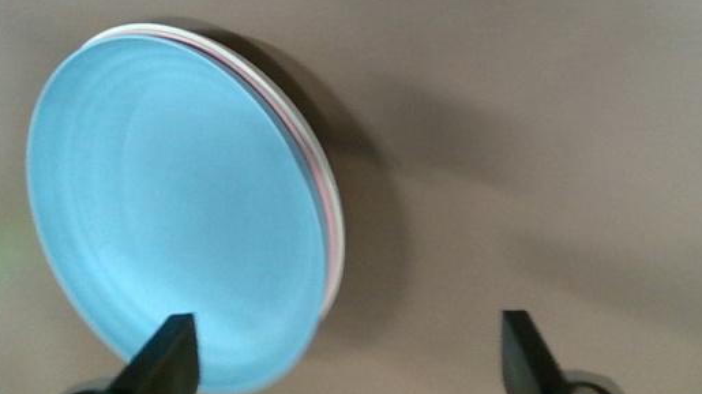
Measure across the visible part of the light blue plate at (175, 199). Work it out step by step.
Actual size ≈ 20.5 cm
Edge pixels: (86, 47), (272, 382)
Apparent size = sqrt((272 - 86)^2 + (382 - 47)^2) = 383 px
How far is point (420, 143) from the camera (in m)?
0.252
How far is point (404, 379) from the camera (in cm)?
30.5
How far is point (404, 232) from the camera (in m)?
0.272
